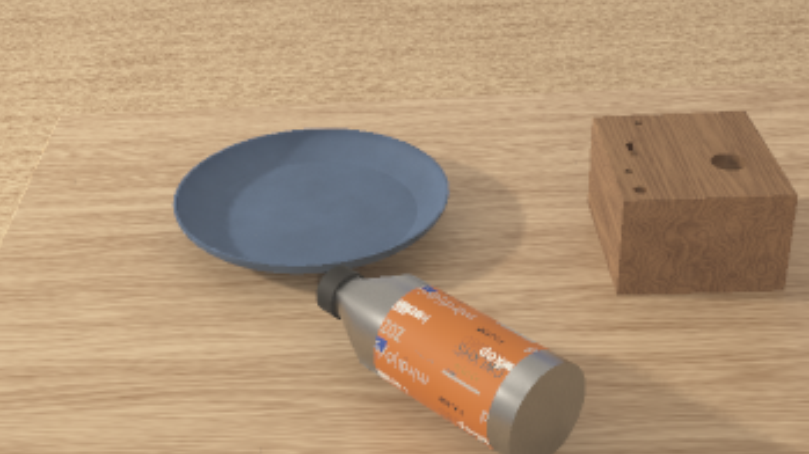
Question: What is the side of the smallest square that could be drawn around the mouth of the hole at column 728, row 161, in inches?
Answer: approx. 0.9 inches

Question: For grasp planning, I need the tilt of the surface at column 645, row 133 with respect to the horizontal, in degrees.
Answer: approx. 1°

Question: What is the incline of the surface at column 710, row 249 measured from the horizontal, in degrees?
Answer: approx. 90°

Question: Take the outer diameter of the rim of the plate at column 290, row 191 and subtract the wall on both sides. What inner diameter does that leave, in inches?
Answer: approx. 7.5 inches

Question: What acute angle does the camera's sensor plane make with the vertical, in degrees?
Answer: approx. 31°

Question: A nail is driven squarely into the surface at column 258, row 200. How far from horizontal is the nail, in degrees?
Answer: approx. 90°

